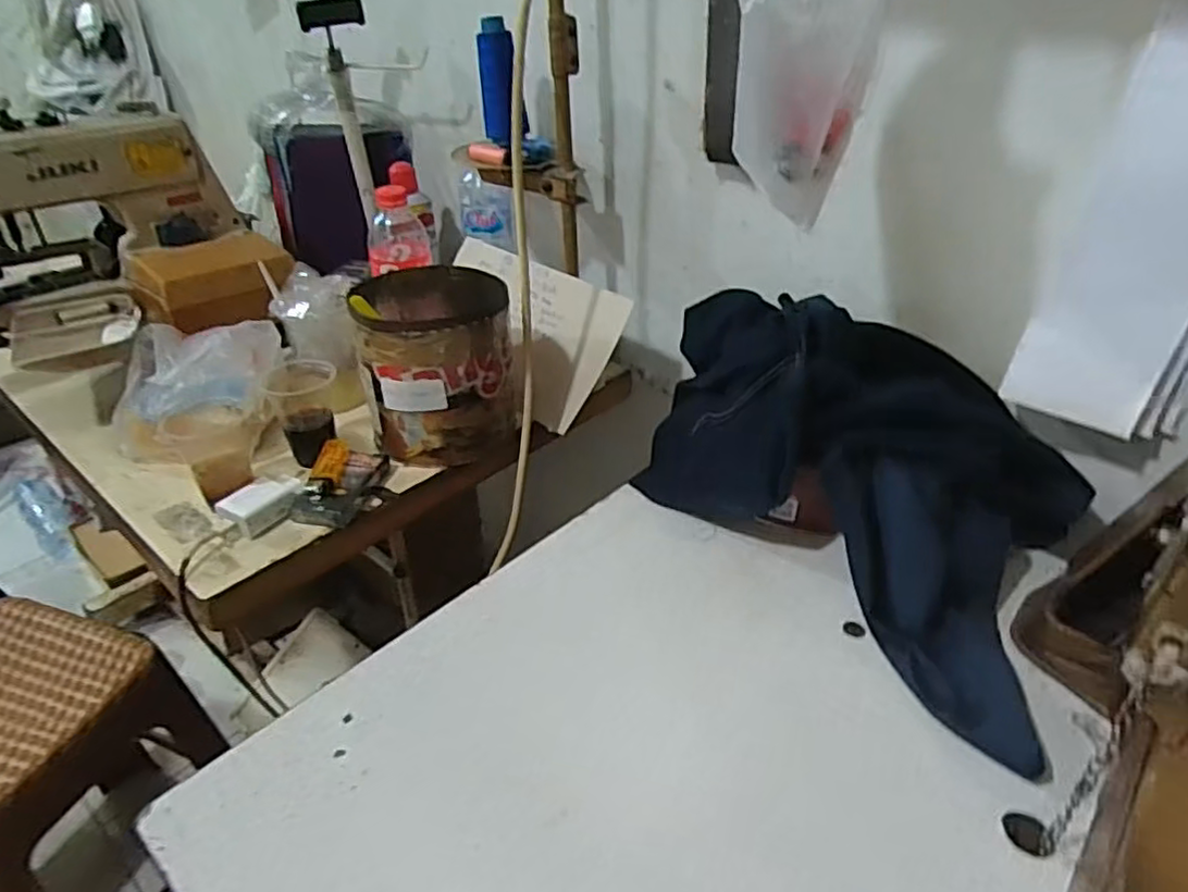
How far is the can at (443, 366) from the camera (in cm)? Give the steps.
Edges: (432, 265), (432, 466)
Real span: about 20.8 cm
Span in pixels = 466 - 265 = 201 px
Focal length: about 730 px
Distance = focal length * real span / span in pixels = 730 * 20.8 / 201 = 75.5 cm
